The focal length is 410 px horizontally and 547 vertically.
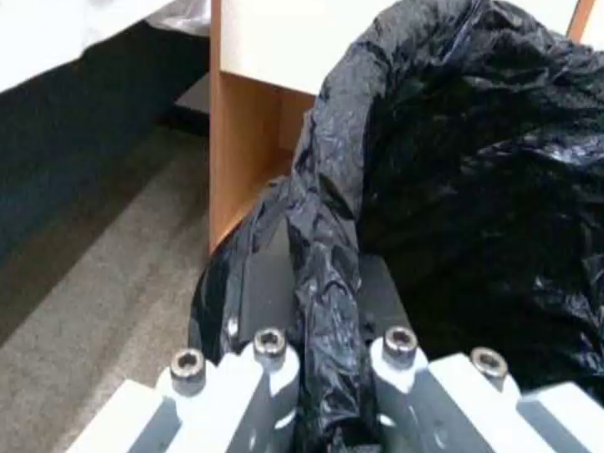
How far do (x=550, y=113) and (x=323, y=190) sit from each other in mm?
124

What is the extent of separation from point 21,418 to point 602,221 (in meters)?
0.587

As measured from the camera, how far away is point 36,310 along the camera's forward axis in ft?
1.919

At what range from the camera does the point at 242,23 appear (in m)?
0.489

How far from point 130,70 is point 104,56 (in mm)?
58

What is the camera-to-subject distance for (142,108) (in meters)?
0.568

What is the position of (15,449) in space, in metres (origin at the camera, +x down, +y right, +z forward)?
(0.197, -0.338, 0.445)

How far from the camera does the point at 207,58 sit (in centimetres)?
74.6

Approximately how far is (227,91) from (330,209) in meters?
0.468

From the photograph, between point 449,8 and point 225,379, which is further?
point 449,8

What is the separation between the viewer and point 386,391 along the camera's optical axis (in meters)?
0.093

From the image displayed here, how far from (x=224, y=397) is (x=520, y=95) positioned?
0.526 ft

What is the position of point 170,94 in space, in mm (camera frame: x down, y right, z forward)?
(-156, -209, 638)

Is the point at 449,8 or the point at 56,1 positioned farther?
the point at 56,1

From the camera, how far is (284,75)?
1.644ft

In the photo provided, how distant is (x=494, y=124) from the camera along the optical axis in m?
0.184

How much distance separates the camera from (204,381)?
0.086 metres

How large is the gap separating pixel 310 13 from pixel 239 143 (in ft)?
0.728

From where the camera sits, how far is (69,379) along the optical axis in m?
0.517

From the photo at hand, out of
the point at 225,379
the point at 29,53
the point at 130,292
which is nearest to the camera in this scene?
the point at 225,379

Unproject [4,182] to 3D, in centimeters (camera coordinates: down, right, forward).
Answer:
(-3.1, -27.7, 35.8)

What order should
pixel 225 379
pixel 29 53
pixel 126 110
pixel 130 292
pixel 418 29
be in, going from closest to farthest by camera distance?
pixel 225 379 → pixel 418 29 → pixel 29 53 → pixel 126 110 → pixel 130 292

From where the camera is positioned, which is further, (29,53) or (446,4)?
(29,53)
